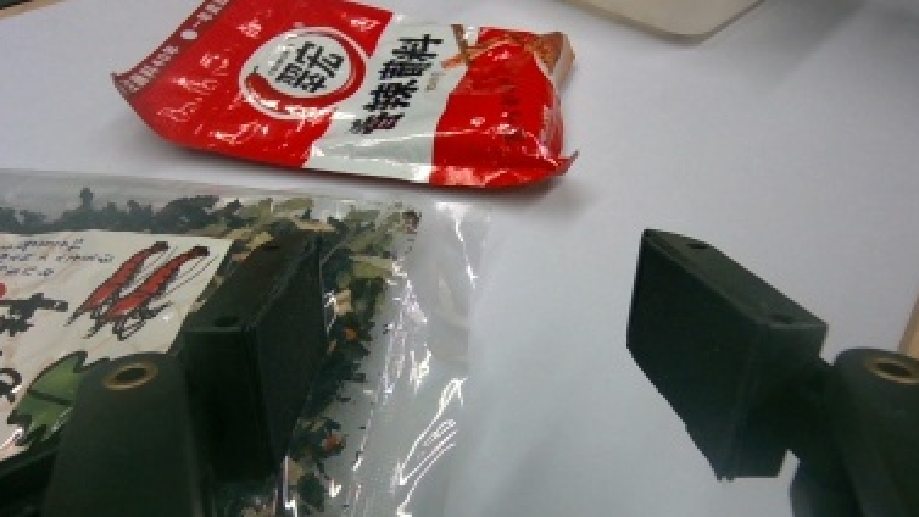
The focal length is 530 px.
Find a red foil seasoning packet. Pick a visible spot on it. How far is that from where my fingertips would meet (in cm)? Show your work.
Where the fingertips would meet: pixel (469, 270), depth ≈ 10.8 cm
Red foil seasoning packet: pixel (310, 84), depth ≈ 28.1 cm
Ahead = object depth - fingertip depth = 28.1 - 10.8 = 17.3 cm
Right of the fingertips ≈ -7.7 cm
Down from the fingertips ≈ -10.7 cm
Distance = sqrt(ahead^2 + right^2 + down^2) = sqrt(17.3^2 + (-7.7)^2 + (-10.7)^2) = 21.8 cm
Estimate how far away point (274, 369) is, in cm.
8.1
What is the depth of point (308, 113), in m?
0.265
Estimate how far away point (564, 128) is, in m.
0.275
